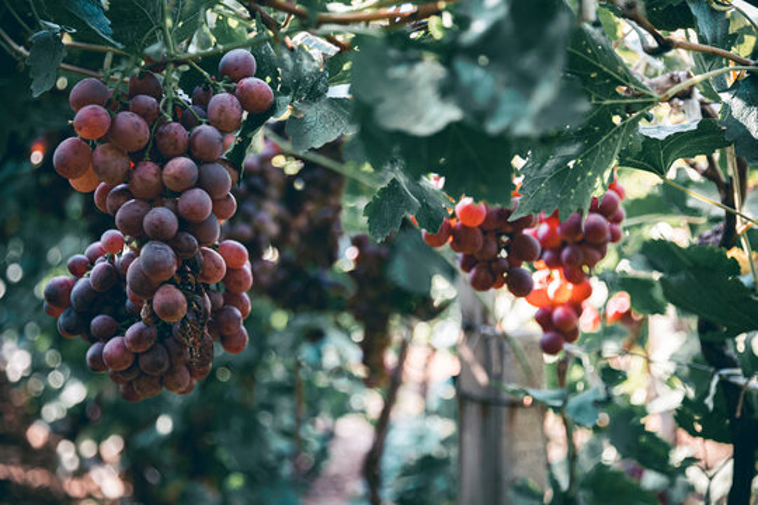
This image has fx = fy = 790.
Can I get the width of the red grape bunch at pixel (157, 229)? Use a full sentence. -> The true width of the red grape bunch at pixel (157, 229) is 13.3 centimeters.
Report the longest visible dimension of the red grape bunch at pixel (157, 229). Use a full sentence. -> Judging from the image, the red grape bunch at pixel (157, 229) is about 20.7 centimeters long.
Not the pixel distance, the real one: how far is the red grape bunch at pixel (157, 229) from the large grape leaf at pixel (594, 139)? Use a full sentence. -> The distance of the red grape bunch at pixel (157, 229) from the large grape leaf at pixel (594, 139) is about 29.3 centimeters.
